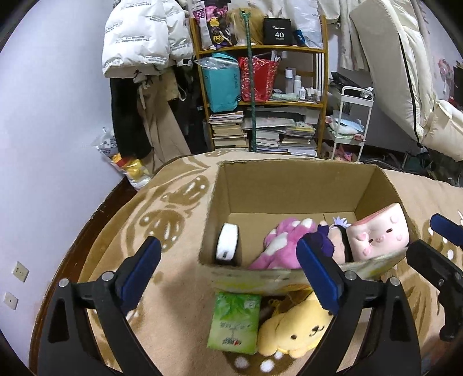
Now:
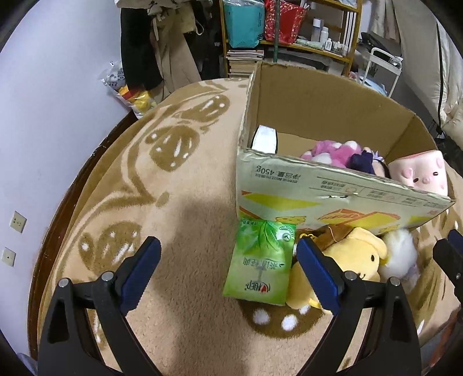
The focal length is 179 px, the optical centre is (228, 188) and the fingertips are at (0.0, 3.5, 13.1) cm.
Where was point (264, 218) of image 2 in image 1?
[235, 293]
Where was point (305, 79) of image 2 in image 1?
[264, 169]
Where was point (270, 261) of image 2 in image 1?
[240, 323]
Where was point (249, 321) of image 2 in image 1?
[232, 365]
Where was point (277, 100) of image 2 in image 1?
[241, 191]
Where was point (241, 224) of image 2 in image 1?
[217, 298]
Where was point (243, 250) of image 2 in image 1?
[219, 317]
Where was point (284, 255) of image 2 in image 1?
[251, 319]
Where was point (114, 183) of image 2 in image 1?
[116, 261]
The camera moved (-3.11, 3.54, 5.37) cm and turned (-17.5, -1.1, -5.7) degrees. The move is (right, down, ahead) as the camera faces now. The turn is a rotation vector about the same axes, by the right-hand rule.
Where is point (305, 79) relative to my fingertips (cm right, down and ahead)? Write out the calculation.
Match in image 1: (264, 169)
Lens distortion: too large to triangulate
Depth by eye ≈ 16.2 cm
Right of the camera ≈ 8.8 cm
Down from the camera ≈ -12.5 cm
From the fingertips = (right, down, depth) - fingertips = (8.8, -12.5, 16.2) - (0.0, 3.5, 13.1) = (8.8, -16.0, 3.1) cm
Between the fingers? no
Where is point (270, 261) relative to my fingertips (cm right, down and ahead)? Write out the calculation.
Match in image 1: (240, 323)
Lens distortion: too large to triangulate
Depth by eye ≈ 13.8 cm
Right of the camera ≈ 3.5 cm
Down from the camera ≈ 6.1 cm
From the fingertips = (right, down, depth) - fingertips = (3.5, 6.1, 13.8) - (0.0, 3.5, 13.1) = (3.5, 2.6, 0.7) cm
Between the fingers? no
